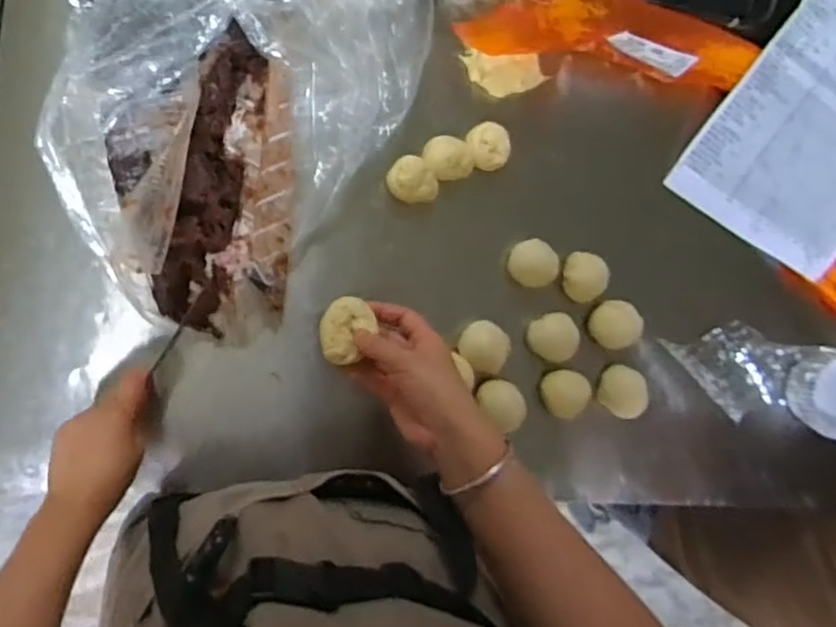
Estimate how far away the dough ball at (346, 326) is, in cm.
55.6
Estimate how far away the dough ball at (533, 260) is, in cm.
68.5
